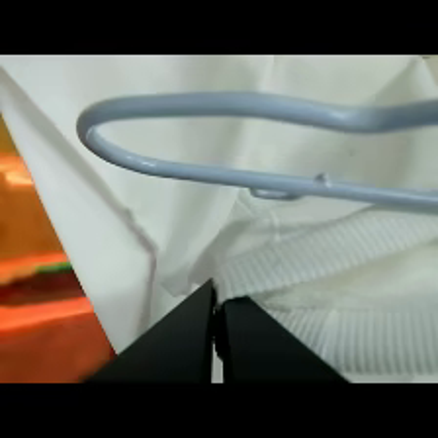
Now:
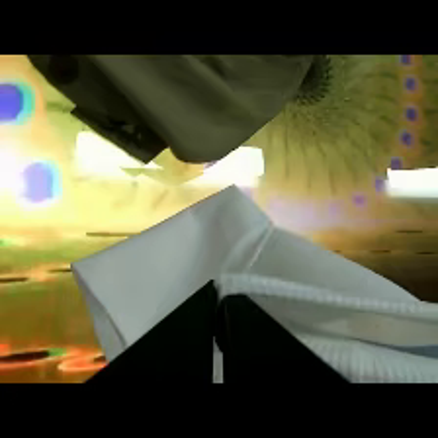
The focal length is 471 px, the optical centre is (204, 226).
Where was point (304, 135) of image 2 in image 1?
out of view
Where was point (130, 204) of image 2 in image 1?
out of view
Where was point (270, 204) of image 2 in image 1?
out of view
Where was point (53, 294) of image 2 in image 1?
out of view
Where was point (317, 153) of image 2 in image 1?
out of view
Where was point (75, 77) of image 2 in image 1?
out of view
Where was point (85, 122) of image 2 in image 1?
out of view
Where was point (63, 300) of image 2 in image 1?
out of view
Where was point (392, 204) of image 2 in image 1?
out of view
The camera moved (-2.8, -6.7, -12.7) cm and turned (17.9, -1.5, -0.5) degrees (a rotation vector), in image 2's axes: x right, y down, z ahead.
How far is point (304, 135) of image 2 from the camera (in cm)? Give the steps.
In image 1: out of view, so can't triangulate
Estimated depth: about 54.4 cm
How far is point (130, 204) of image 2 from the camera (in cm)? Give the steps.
In image 1: out of view, so can't triangulate
Estimated depth: about 45.6 cm
